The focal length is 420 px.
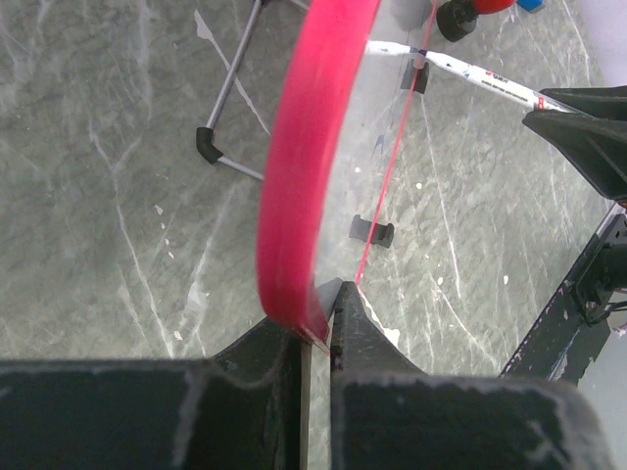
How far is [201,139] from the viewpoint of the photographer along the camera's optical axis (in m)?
0.294

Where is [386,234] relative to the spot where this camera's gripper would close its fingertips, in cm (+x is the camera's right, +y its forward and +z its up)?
(5.8, 20.9, 1.9)

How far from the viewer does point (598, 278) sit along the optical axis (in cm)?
54.7

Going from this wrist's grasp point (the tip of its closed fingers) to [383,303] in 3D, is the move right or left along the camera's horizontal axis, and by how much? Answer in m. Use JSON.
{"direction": "right", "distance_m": 0.057}

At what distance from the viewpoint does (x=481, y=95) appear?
1.531ft

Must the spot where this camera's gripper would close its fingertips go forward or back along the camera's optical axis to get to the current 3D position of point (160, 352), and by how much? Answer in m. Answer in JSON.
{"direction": "forward", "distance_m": 0.120}

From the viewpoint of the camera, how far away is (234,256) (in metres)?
0.300

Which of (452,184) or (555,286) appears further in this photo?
(555,286)

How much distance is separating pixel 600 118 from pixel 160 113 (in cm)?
26.9

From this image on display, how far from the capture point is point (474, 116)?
1.500 ft

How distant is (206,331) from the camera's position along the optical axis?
11.21 inches

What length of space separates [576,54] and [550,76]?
0.100 m

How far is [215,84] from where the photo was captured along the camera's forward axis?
305mm

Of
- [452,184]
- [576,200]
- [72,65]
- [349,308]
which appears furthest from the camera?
[576,200]

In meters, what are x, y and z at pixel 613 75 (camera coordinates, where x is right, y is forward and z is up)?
(0.504, 0.670, 0.268)

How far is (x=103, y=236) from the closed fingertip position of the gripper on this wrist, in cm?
17.1

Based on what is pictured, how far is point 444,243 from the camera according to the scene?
411mm

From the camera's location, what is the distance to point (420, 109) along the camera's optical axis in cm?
41.3

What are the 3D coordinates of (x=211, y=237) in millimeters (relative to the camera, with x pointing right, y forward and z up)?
(-69, 293, -2)

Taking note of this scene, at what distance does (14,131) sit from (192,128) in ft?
0.322

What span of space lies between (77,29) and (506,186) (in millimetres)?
429

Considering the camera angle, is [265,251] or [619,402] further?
[619,402]

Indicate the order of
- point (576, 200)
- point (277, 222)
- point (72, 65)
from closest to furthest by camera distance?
1. point (277, 222)
2. point (72, 65)
3. point (576, 200)

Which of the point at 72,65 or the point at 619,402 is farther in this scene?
the point at 619,402

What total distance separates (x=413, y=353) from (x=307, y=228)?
0.337 metres

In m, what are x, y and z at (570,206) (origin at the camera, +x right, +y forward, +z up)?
(0.349, 0.547, 0.039)

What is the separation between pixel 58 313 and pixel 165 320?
5.8 cm
